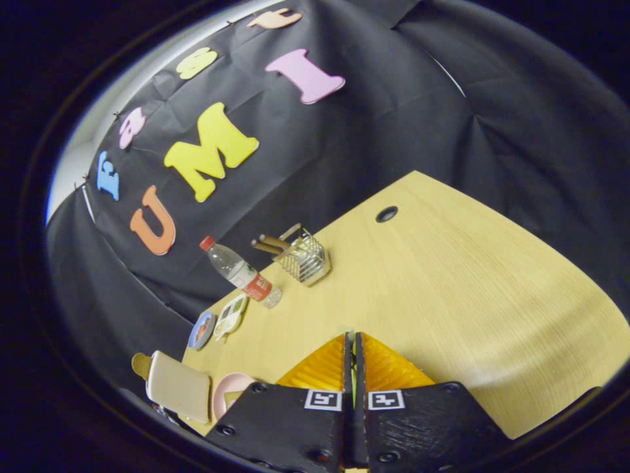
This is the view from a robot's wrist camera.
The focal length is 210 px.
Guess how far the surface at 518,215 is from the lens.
556 mm
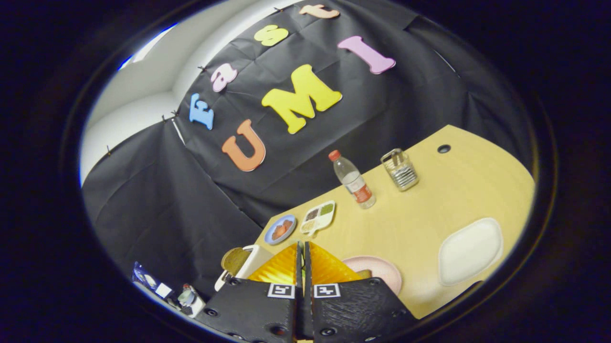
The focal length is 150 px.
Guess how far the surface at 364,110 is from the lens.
683 mm
